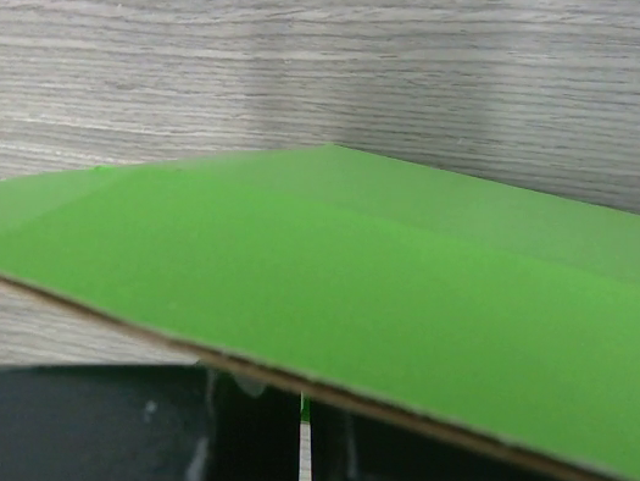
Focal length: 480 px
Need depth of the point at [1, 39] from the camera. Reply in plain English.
It's roughly 15.8 centimetres from the lens.
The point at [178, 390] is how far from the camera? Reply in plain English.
The point at [178, 390] sits about 3.3 centimetres away.
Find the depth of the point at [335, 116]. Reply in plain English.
The point at [335, 116] sits about 14.6 centimetres away.
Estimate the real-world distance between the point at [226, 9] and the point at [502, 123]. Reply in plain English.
9.0 centimetres
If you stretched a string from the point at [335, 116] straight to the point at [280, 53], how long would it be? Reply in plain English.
I get 2.6 centimetres.
